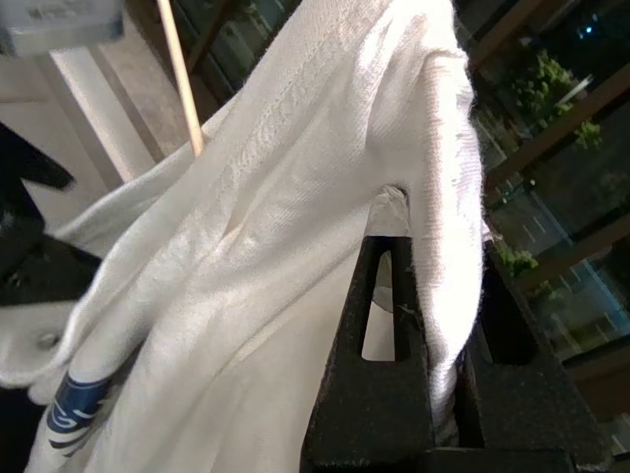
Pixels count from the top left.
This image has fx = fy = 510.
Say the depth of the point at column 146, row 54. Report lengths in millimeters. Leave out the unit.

1045

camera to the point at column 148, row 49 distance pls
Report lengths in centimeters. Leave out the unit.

105.0

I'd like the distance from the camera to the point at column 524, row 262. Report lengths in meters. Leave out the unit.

0.659

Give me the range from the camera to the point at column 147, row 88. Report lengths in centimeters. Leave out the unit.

101.2

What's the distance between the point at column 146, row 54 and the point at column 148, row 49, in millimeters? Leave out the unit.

14

